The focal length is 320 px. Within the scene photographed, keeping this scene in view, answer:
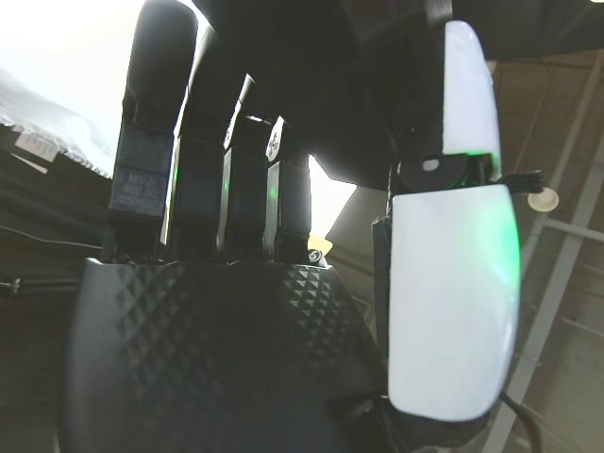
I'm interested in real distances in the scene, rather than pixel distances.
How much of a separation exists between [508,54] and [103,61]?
121.7 cm

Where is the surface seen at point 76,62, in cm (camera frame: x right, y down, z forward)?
(-23.7, -18.7, 30.5)

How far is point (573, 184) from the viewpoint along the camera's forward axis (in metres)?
2.229

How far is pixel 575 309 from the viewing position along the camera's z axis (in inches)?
84.41

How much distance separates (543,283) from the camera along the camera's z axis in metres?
2.030

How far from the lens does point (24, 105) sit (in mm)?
296

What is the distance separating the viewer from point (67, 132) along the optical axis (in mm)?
337

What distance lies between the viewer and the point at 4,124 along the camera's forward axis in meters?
0.295

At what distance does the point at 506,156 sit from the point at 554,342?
1594mm

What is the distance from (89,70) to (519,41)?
123.4cm

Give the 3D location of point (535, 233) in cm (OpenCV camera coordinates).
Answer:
(145.5, -10.0, 201.7)

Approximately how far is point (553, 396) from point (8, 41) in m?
2.858

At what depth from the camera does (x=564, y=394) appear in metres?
2.034

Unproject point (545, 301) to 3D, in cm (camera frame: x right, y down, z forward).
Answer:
(149.6, 33.7, 197.4)

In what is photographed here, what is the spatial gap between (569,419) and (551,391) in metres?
0.186

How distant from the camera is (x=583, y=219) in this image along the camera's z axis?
2.127 metres

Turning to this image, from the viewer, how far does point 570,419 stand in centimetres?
197.5
